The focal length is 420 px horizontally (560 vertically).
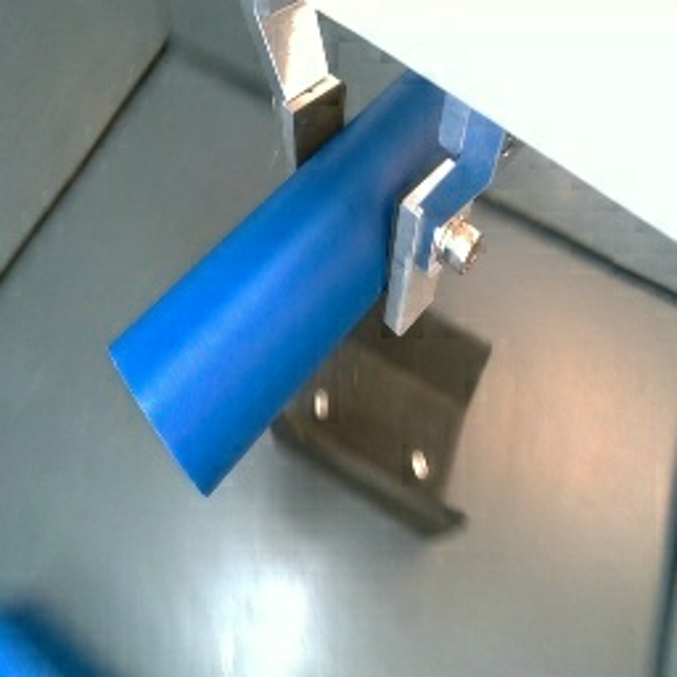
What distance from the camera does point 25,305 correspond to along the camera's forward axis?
330 millimetres

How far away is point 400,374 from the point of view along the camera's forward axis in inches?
12.21

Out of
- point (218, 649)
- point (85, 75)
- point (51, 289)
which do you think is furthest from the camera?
point (85, 75)

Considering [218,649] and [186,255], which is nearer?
[218,649]

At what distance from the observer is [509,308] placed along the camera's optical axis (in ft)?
1.108

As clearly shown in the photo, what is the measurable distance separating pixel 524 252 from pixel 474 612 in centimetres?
22.1

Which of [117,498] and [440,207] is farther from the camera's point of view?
[117,498]

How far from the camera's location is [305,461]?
0.294m

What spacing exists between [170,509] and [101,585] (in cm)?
5.4

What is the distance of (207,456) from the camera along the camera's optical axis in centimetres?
10.3

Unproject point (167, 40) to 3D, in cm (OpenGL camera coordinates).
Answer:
(-16.6, 23.0, -41.9)

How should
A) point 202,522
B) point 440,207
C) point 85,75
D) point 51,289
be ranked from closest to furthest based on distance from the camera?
point 440,207 → point 202,522 → point 51,289 → point 85,75

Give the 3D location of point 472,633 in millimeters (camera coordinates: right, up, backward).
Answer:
(91, -141, -263)

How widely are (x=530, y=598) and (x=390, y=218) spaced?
23.7 centimetres

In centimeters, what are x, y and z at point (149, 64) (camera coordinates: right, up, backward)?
(-18.0, 20.7, -40.9)

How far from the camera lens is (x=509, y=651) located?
260 mm

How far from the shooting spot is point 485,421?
1.007 ft

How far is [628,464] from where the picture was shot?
0.981ft

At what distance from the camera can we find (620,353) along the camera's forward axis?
0.326 meters

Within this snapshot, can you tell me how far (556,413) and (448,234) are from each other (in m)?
0.250

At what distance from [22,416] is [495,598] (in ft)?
1.141

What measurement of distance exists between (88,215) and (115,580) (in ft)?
0.754

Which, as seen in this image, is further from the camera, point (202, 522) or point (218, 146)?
point (218, 146)
